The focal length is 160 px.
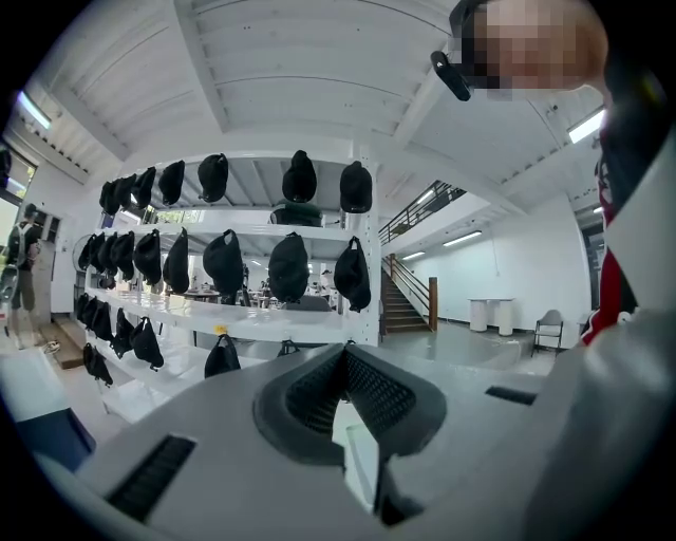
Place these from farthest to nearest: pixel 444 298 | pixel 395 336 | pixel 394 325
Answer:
pixel 444 298 → pixel 394 325 → pixel 395 336

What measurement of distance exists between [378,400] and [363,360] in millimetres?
24

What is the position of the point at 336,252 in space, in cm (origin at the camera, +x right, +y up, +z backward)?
(-2.0, 8.4, -89.1)

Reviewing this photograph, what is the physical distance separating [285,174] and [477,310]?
13.549ft

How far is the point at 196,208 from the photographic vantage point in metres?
1.090

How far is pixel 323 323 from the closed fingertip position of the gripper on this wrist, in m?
0.664

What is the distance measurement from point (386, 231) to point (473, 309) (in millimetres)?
3822

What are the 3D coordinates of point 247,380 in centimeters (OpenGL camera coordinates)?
(-4.5, -5.5, -6.1)

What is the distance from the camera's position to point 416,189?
12.814 ft

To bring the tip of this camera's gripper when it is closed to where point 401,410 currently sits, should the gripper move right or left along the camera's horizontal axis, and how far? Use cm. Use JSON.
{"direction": "right", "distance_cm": 2.1}

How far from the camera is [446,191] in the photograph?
10.562 ft

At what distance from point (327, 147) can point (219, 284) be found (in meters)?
1.570

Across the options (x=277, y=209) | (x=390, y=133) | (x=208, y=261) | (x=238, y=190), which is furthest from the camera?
(x=390, y=133)

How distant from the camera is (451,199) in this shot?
3017 mm

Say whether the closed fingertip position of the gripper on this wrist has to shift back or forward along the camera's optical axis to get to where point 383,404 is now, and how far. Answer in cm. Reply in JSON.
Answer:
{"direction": "back", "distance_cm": 4.3}

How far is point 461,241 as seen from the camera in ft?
12.077

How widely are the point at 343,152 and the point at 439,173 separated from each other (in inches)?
45.86

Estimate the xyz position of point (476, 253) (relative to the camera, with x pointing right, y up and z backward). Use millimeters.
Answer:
(3438, 348, -3271)

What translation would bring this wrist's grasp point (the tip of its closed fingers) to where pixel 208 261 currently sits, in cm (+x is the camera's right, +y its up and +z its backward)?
(-47.2, 7.2, -35.9)

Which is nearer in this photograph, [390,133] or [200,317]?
[200,317]

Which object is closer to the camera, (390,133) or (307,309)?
(307,309)

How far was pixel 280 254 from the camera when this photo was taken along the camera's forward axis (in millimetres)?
521

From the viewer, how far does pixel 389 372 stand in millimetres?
71

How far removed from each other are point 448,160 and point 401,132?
0.802 metres

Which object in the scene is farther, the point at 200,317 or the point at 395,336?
the point at 395,336

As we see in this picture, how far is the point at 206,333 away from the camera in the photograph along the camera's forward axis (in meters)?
0.507

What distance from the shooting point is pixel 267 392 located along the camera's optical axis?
0.054m
